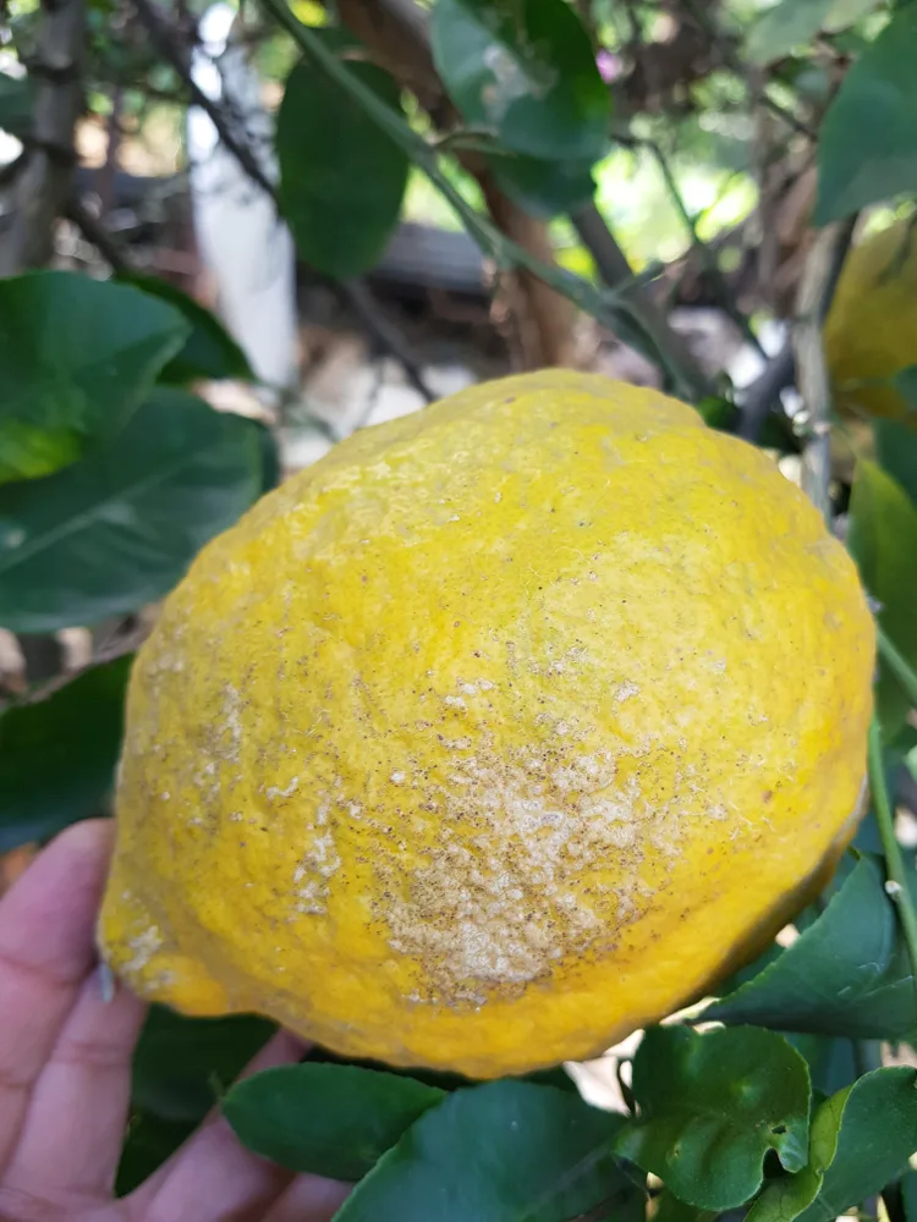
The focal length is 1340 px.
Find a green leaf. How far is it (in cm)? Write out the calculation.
Pixel: (338, 169)
Endpoints: (313, 64), (347, 276)
Size in the image = sqrt((347 - 313)**2 + (276 - 64)**2) = 215 px
Real size ~ 6.1 cm
Depth = focal length * real size / size in the image = 1340 * 6.1 / 215 = 38.0 cm
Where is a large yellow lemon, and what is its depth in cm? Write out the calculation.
Pixel: (493, 732)
Endpoints: (108, 946), (835, 543)
Size in the image = sqrt((835 - 108)**2 + (946 - 543)**2) = 831 px
Real size ~ 14.9 cm
Depth = focal length * real size / size in the image = 1340 * 14.9 / 831 = 24.0 cm
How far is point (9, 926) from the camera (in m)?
0.334
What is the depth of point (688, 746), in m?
0.231
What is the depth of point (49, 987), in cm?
34.1
